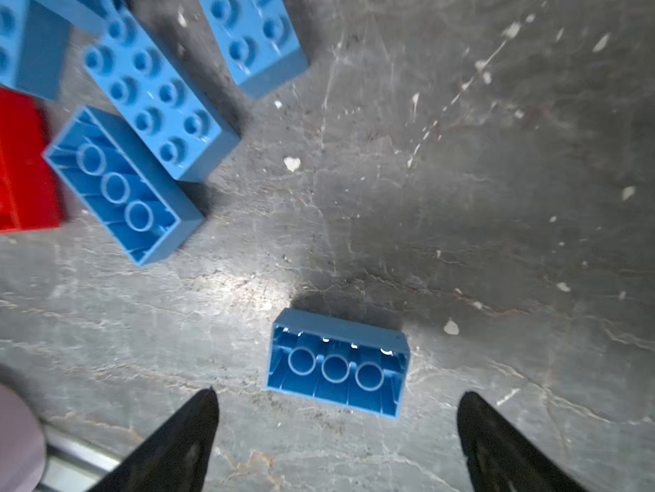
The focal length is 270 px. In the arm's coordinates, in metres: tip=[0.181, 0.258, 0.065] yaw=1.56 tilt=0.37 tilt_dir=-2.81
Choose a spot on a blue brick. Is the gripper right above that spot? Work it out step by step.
Blue brick: pixel (335, 361)
Where the gripper would land: (346, 353)
Offset right in the image ~ -0.006 m
Offset up in the image ~ -0.006 m
Image right, in the arm's axes = (cos(yaw), sin(yaw)) = (cos(1.56), sin(1.56)) = (0.011, 1.000)
Image up, in the arm's axes = (-sin(yaw), cos(yaw)) = (-1.000, 0.011)
Move = offset right * image right + offset up * image up = -0.006 * (0.011, 1.000) + (-0.006) * (-1.000, 0.011) = (0.006, -0.006) m
Target = tip + move = (0.181, 0.258) + (0.006, -0.006) = (0.187, 0.252) m
Distance to move = sqrt(0.006**2 + (-0.006)**2) = 0.008 m
Lined up (within 0.02 m)? 0.008 < 0.02, so yes
